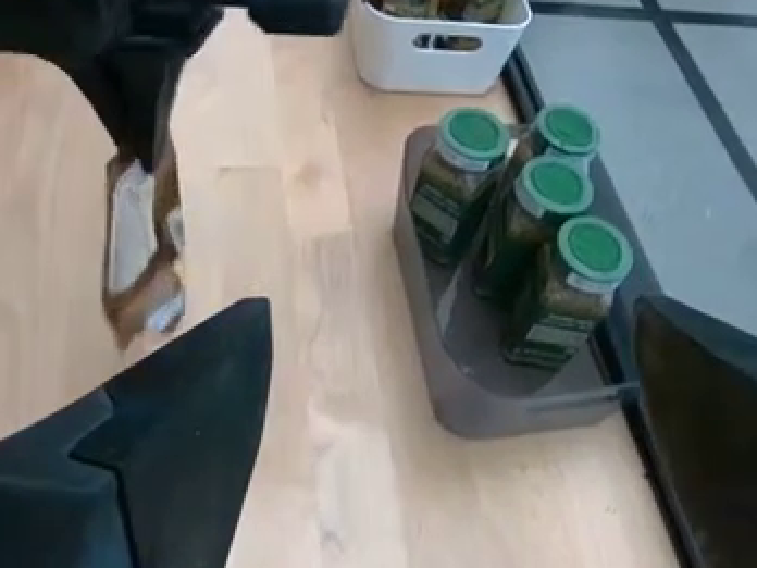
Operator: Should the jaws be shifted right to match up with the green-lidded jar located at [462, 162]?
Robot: Yes
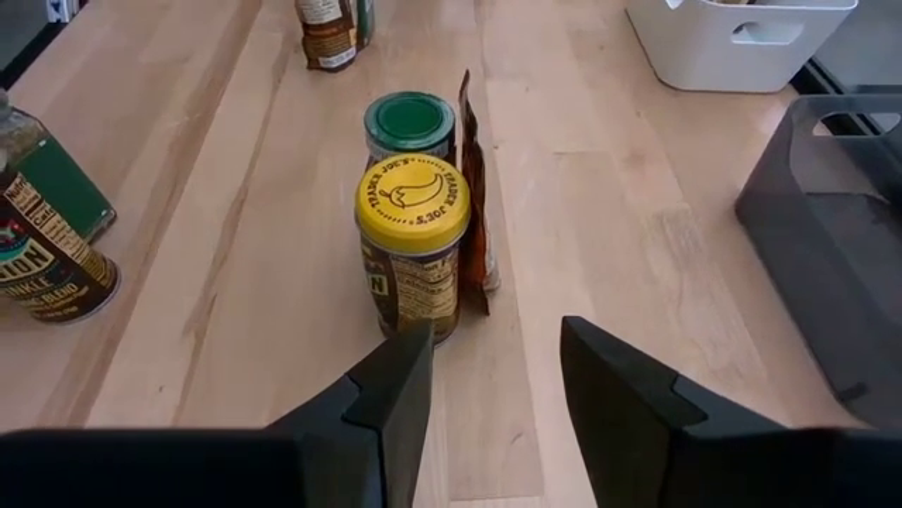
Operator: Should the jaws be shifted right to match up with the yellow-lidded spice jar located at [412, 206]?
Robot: No
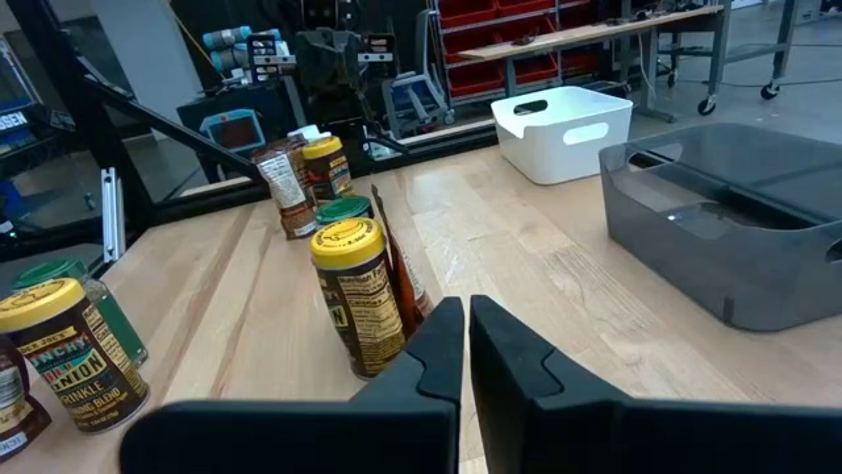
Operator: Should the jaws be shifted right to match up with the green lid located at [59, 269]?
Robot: No
